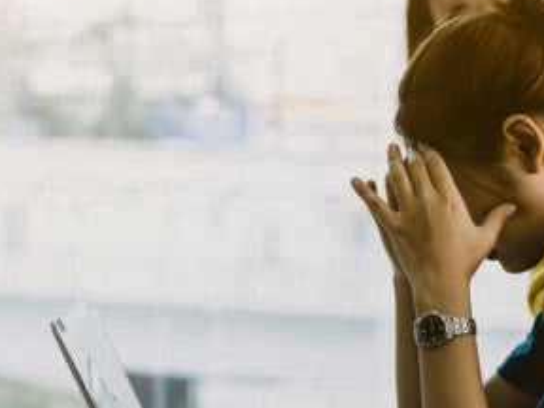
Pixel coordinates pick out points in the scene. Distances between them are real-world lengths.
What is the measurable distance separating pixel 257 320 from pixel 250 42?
1.91 feet

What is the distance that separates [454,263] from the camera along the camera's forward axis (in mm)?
1602

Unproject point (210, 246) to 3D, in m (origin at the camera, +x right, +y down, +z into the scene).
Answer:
(-0.13, 0.09, 3.35)

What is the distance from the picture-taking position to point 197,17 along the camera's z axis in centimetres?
328

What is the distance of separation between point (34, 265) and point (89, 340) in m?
1.50

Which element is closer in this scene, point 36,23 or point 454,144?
point 454,144

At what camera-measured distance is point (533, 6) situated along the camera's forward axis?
5.41 ft

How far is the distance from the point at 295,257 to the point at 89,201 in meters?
0.45

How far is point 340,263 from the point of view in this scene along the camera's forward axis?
132 inches

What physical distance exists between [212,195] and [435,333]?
181 cm

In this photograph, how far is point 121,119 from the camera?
332 centimetres

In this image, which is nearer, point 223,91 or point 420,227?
point 420,227

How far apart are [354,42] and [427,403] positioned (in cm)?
183

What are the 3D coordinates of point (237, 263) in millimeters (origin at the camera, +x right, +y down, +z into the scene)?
(-73, 126, 3355)

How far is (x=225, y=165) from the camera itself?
10.9 ft

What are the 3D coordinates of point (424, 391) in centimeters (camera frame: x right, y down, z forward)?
(15, 18, 155)

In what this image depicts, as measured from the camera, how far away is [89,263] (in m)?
3.37

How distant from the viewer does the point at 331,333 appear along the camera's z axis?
337cm

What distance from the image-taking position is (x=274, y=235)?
3351 millimetres

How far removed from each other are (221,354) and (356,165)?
0.49m
